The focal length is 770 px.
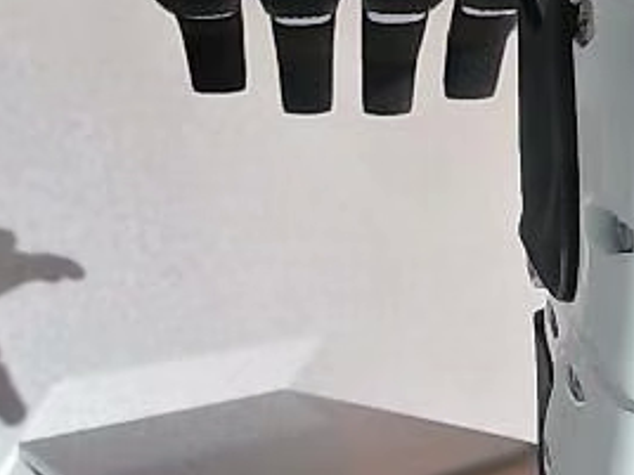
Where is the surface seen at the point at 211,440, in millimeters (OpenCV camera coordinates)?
(-82, 158, 626)

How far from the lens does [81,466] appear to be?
58.4 cm

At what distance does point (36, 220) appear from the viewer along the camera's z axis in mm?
735

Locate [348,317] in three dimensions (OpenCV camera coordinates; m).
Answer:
(0.036, 0.090, 0.879)

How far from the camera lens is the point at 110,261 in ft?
2.496

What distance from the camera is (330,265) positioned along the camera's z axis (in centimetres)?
88.4

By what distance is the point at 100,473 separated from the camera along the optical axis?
562 mm

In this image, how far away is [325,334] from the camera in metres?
0.860

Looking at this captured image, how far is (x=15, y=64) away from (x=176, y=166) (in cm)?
18.5

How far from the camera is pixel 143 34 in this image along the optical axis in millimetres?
833

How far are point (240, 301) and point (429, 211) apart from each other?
289 mm

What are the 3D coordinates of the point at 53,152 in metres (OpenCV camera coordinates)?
(-0.257, -0.084, 0.756)

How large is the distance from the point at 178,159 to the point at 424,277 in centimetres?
33.4

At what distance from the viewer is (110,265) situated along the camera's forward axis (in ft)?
2.491

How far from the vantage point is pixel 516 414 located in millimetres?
971
